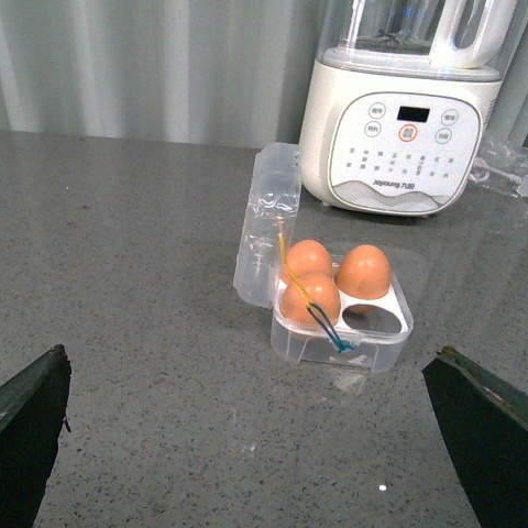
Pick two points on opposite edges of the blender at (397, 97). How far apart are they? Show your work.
Real span: about 19.6 cm
Edges: (312, 81), (490, 115)
Span in the image = sqrt((490 - 312)^2 + (115 - 81)^2) = 181 px
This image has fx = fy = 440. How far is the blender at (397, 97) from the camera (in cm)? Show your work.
Distance = focal length * real span / span in the image = 440 * 19.6 / 181 = 47.6 cm
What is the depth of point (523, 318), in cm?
39.2
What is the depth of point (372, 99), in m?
0.461
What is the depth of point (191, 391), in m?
0.301
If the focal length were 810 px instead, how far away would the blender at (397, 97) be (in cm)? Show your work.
Distance = focal length * real span / span in the image = 810 * 19.6 / 181 = 87.7 cm
